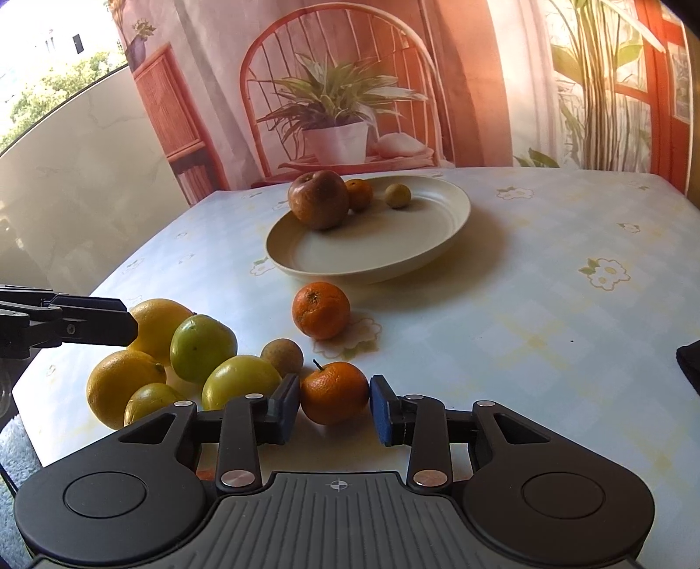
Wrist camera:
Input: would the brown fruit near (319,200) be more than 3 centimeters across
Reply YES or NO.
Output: YES
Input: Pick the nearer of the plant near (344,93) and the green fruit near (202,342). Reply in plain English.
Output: Closer: the green fruit
